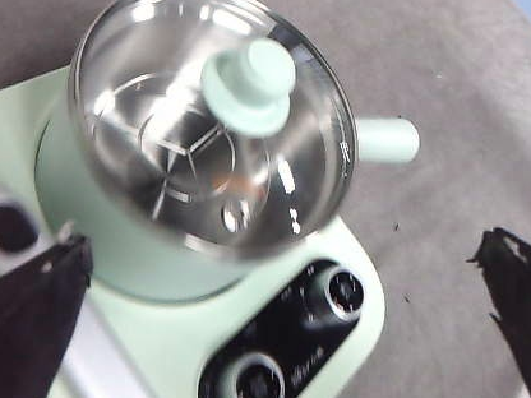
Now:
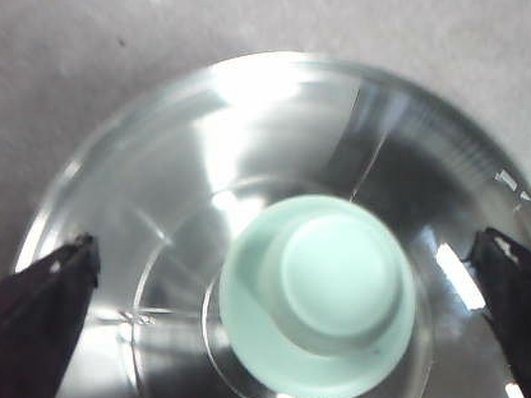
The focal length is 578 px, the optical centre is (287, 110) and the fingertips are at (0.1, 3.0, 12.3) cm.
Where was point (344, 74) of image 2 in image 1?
[270, 17]
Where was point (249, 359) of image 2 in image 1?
[214, 103]
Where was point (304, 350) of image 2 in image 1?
[242, 105]
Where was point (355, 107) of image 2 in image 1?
[271, 39]
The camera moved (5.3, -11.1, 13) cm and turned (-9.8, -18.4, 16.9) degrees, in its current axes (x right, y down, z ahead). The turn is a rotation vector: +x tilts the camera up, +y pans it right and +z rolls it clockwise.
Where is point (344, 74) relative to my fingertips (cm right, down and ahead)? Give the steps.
Same point in image 1: (270, 17)
Lens distortion: small
Without the rotation = (270, 17) rotated by (9.8, 18.4, -16.9) degrees = (417, -112)
Parallax in y = -112 − 74 = -186 px
Pixels from centre = -112 − 110 = -222 px
Depth = (focal length × move down − pixels from centre × move ahead) ÷ parallax = (578 × (-11.1) − (-222) × 13) ÷ (-186) = (-6415.8 − (-2886)) ÷ (-186) = -3529.8 ÷ (-186) = 19.0 cm
Right of the camera = (x − centre x) × depth ÷ focal length = (344 − 287) × 19.0 ÷ 578 = 1.9 cm
Down from the camera = (y − centre y) × depth ÷ focal length = (74 − 110) × 19.0 ÷ 578 = -1.2 cm
Offset = (right, down, depth) − fingertips = (1.9, -1.2, 19.0) − (0.1, 3.0, 12.3) = (1.8, -4.2, 6.7) cm
Between the fingers? no
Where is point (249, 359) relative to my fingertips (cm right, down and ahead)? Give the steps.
Same point in image 1: (214, 103)
Lens distortion: small
Without the rotation = (214, 103) rotated by (9.8, 18.4, -16.9) degrees = (386, -3)
Parallax in y = -3 − 359 = -362 px
Pixels from centre = -3 − 110 = -113 px
Depth = (focal length × move down − pixels from centre × move ahead) ÷ parallax = (578 × (-11.1) − (-113) × 13) ÷ (-362) = (-6415.8 − (-1469)) ÷ (-362) = -4946.8 ÷ (-362) = 13.7 cm
Right of the camera = (x − centre x) × depth ÷ focal length = (249 − 287) × 13.7 ÷ 578 = -0.9 cm
Down from the camera = (y − centre y) × depth ÷ focal length = (359 − 110) × 13.7 ÷ 578 = 5.9 cm
Offset = (right, down, depth) − fingertips = (-0.9, 5.9, 13.7) − (0.1, 3.0, 12.3) = (-1.0, 2.9, 1.4) cm
Between the fingers? no
